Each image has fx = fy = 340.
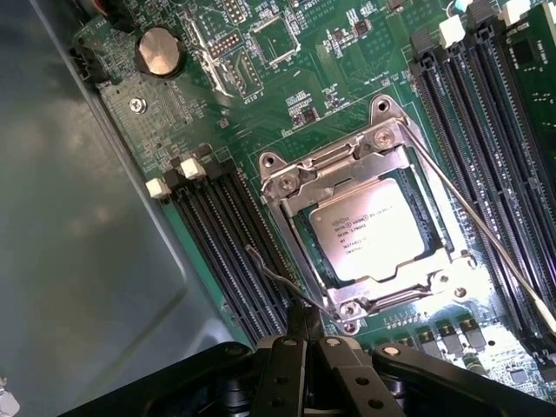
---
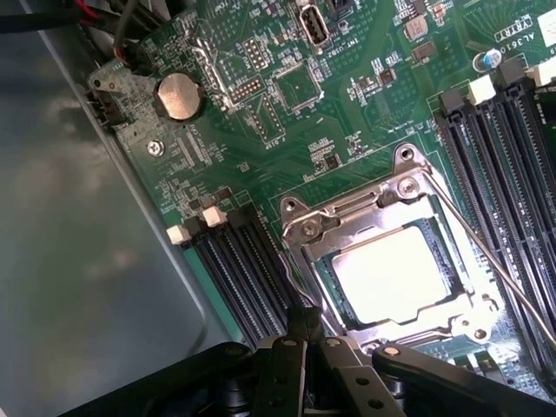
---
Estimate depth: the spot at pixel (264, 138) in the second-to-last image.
0.160 m

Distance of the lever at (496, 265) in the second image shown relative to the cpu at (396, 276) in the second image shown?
0.040 m

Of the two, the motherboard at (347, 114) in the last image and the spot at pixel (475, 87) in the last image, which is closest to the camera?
the spot at pixel (475, 87) in the last image

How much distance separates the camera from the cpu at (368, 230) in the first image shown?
0.154 m

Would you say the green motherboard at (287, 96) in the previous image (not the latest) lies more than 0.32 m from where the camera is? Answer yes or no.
no

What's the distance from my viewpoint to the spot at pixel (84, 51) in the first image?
0.159 m

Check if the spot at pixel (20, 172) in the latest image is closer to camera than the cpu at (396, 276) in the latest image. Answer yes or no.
yes

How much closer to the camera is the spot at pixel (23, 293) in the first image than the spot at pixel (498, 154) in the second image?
0.035 m

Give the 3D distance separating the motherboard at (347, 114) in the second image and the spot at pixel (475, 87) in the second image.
0.048 m

